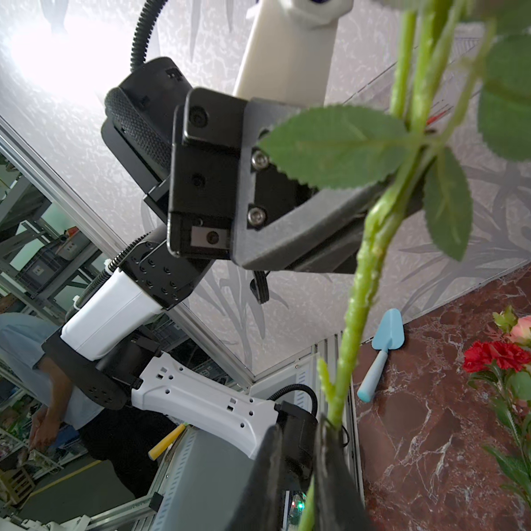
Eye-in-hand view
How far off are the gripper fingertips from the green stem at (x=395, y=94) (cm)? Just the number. 9.5
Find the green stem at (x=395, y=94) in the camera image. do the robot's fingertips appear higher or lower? lower
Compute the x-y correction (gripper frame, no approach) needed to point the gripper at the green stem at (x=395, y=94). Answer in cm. 2.3 to the right, then 9.1 up
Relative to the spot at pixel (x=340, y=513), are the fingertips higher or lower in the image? higher
